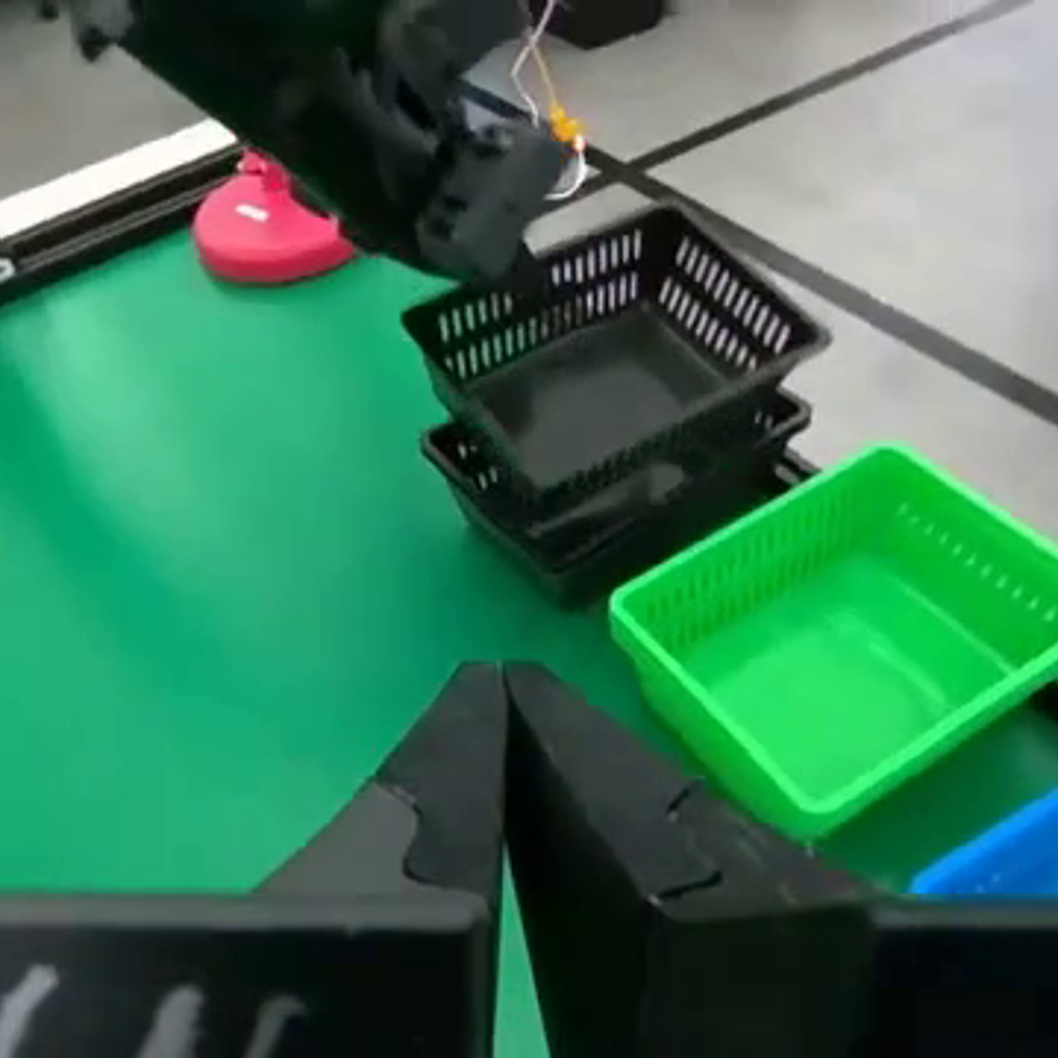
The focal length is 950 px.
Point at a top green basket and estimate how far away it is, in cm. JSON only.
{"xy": [865, 618], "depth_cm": 41.5}
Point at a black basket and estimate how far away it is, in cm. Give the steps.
Location: (612, 362)
Edges: (465, 421), (774, 290)
Size in the image = sqrt((774 - 465)**2 + (421 - 290)**2) = 336 px
True size ~ 15.4 cm
Depth = focal length * true size / size in the image = 950 * 15.4 / 336 = 43.5 cm
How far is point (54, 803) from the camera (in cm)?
43.3
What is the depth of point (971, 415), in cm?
167.0
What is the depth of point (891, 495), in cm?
40.6
